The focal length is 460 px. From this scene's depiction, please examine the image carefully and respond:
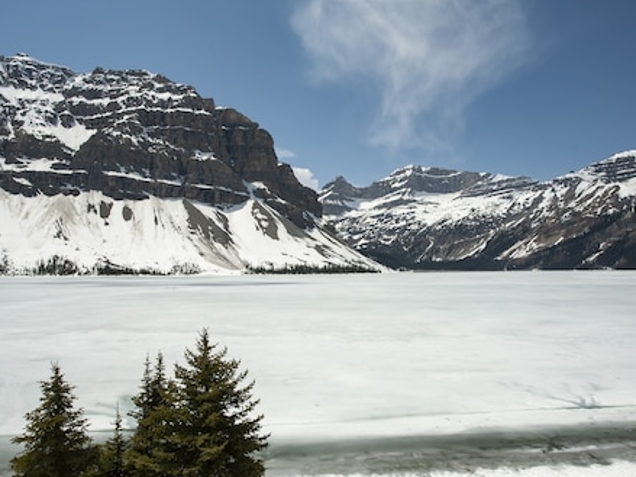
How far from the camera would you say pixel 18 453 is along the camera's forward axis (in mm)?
16344

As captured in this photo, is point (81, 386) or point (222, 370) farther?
point (81, 386)

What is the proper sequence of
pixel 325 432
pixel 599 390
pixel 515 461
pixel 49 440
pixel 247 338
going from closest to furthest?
pixel 49 440, pixel 515 461, pixel 325 432, pixel 599 390, pixel 247 338

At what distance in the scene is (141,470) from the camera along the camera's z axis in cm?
1093

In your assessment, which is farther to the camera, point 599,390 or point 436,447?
point 599,390

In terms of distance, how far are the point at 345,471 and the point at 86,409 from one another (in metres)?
12.1

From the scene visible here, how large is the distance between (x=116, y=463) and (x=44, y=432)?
2425 millimetres

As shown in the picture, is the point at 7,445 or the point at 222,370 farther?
the point at 7,445

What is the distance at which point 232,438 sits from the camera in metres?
10.7

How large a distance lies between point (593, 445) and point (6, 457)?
2107 centimetres

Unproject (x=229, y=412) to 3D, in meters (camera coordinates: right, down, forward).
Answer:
(-3.89, 7.79, 20.43)

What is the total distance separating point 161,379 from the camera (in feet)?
41.5

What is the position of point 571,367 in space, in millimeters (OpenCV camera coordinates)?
(14860, 7656, 26326)

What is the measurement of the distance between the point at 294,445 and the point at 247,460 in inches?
280

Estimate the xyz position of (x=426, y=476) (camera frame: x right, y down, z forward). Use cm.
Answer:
(352, 774, 1464)

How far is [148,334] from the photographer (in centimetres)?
3760

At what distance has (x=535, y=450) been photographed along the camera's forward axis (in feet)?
54.3

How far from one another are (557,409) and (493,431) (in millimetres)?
4204

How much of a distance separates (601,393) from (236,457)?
774 inches

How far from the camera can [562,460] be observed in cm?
1561

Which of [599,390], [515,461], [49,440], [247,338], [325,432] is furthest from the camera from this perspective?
[247,338]

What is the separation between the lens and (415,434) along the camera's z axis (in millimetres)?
18146

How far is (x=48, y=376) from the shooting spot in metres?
24.9
